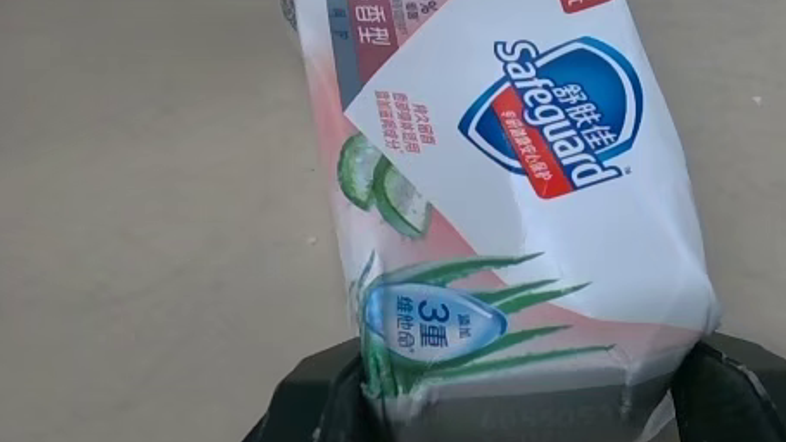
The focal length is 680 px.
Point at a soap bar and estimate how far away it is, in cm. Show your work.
Location: (519, 228)
Endpoints: (332, 197), (676, 133)
Span in pixels = √((676 - 332)² + (197 - 133)²) = 350 px
Physical span ≈ 5.2 cm
Depth = focal length × physical span / span in pixels = 680 × 5.2 / 350 = 10.1 cm
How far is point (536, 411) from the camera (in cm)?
8.9
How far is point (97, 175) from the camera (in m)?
0.15
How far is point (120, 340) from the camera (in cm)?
12.6
